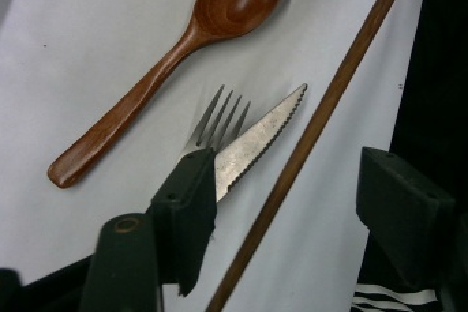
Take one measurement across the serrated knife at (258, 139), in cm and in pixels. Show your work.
Physical span ~ 1.4 cm
Edge pixels: (247, 130), (267, 147)
Apparent span = sqrt((267 - 247)**2 + (147 - 130)**2) = 26 px
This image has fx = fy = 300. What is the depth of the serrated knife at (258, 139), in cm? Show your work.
Depth = focal length * physical span / apparent span = 300 * 1.4 / 26 = 16.2 cm
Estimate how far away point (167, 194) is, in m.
0.074
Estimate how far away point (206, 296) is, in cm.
16.2
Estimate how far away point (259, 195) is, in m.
0.169
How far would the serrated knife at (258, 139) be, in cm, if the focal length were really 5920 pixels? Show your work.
Depth = focal length * physical span / apparent span = 5920 * 1.4 / 26 = 318.8 cm
